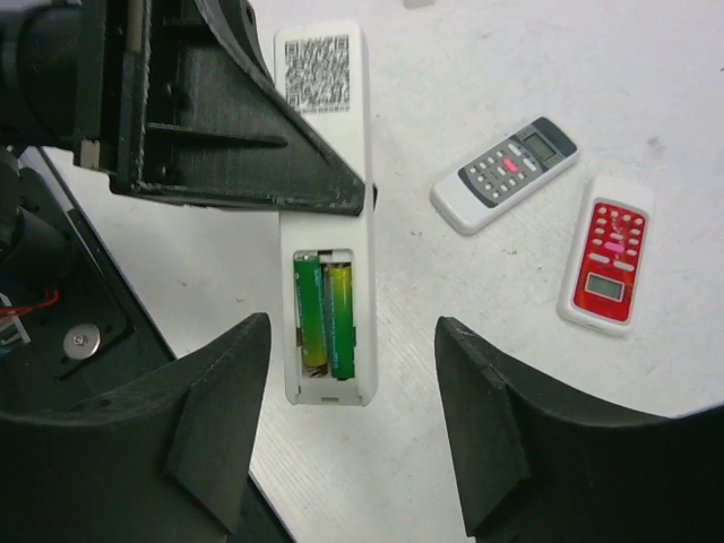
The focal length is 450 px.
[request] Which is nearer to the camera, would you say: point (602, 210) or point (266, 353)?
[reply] point (266, 353)
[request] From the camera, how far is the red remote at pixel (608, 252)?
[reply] approx. 13.7 in
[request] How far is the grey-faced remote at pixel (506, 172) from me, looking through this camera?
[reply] approx. 14.8 in
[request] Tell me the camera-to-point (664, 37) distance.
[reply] approx. 17.3 in
